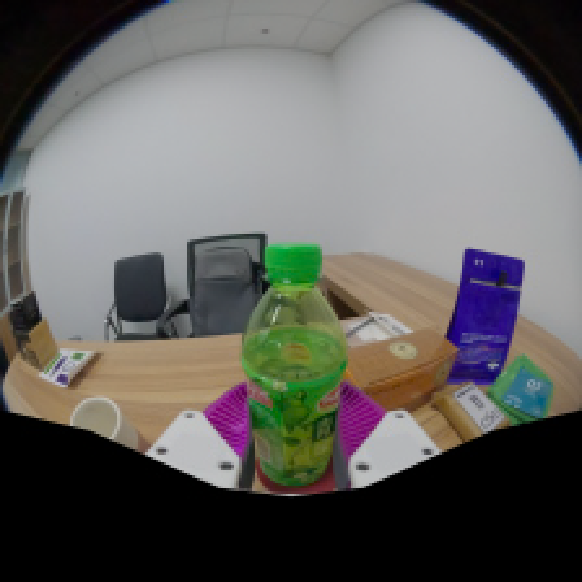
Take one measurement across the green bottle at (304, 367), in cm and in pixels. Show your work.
Real size ≈ 4.4 cm
Endpoints: (242, 367), (344, 367)
Size in the image = 344 − 242 = 102 px
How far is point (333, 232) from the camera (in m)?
1.570
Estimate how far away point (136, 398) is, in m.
0.239
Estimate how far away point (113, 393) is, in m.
0.235
